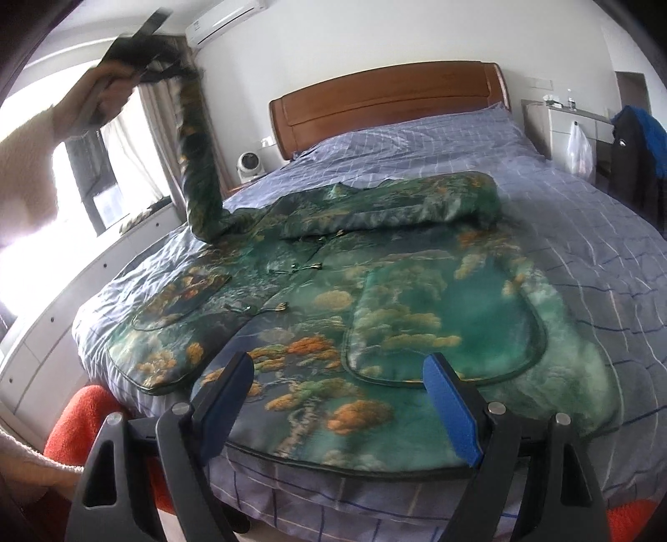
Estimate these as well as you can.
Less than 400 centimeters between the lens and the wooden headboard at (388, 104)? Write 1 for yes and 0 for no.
1

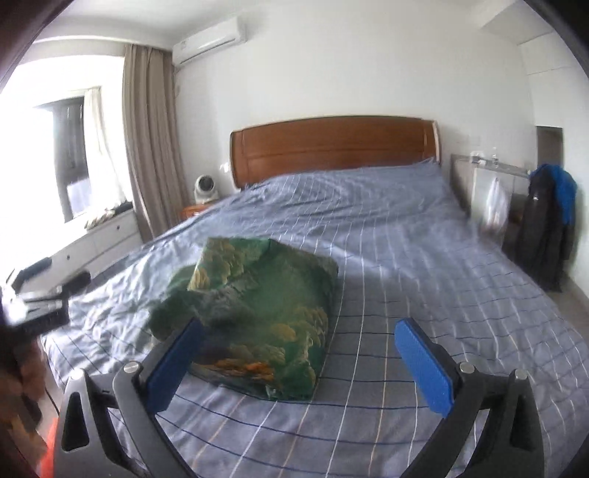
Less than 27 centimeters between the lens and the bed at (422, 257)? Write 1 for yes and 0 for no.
0

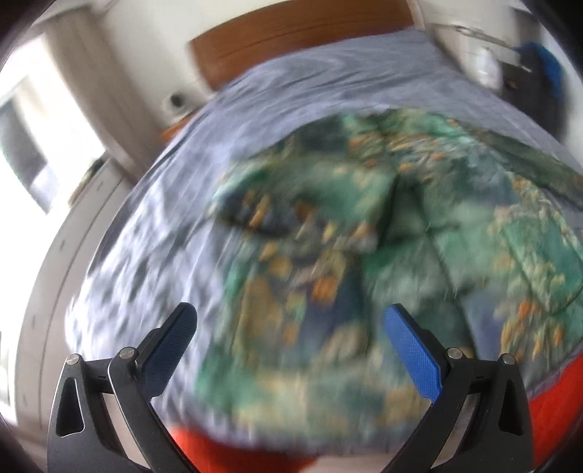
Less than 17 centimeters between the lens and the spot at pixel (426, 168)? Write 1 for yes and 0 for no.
0

